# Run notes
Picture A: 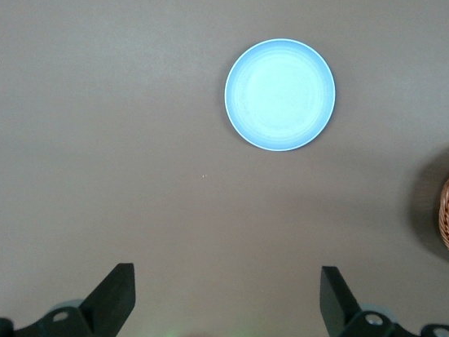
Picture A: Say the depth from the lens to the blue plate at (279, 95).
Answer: Its depth is about 58.9 centimetres.
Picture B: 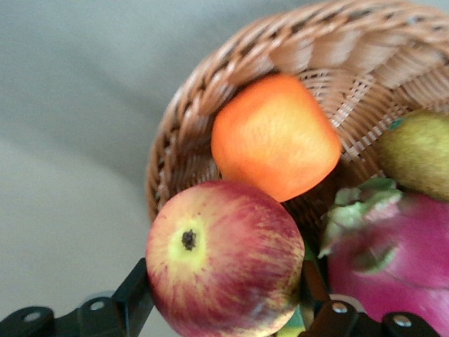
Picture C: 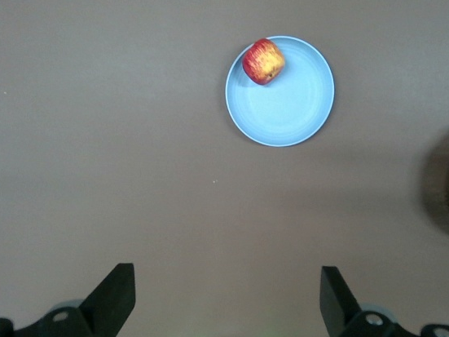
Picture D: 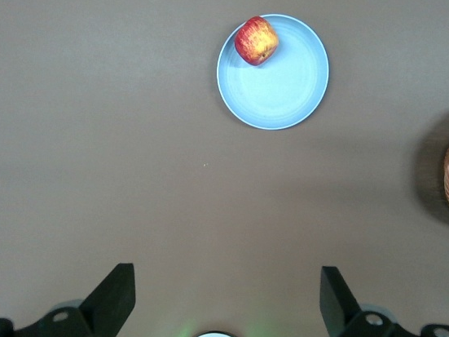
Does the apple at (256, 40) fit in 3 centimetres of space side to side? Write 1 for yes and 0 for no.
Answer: 0
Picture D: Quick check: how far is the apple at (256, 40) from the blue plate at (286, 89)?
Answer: ~11.6 centimetres
